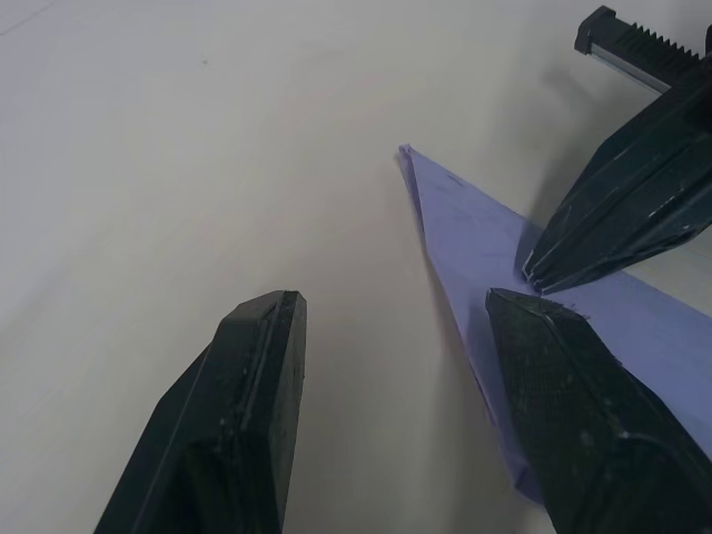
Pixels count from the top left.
Camera distance of the spot at pixel <403, 260>?
A) 292mm
B) 134mm
C) 636mm
D) 1382mm
B

What's the distance from my viewpoint to the spot at pixel <633, 220>?
A) 101mm
B) 302mm
C) 174mm
D) 525mm
A

Say the depth of the spot at pixel <695, 342>.
A) 57mm
B) 208mm
C) 396mm
D) 109mm
D

If I drew a straight line from the spot at pixel <403, 260> to the spot at pixel <404, 164>, how long would it be?
A) 24mm
B) 38mm
B

How far are the spot at pixel <633, 220> and the spot at pixel <183, 414> from each other?
A) 102mm
B) 61mm
C) 170mm
A

What's the depth of the spot at pixel <403, 229> in this frame?
A) 198mm
B) 141mm
B

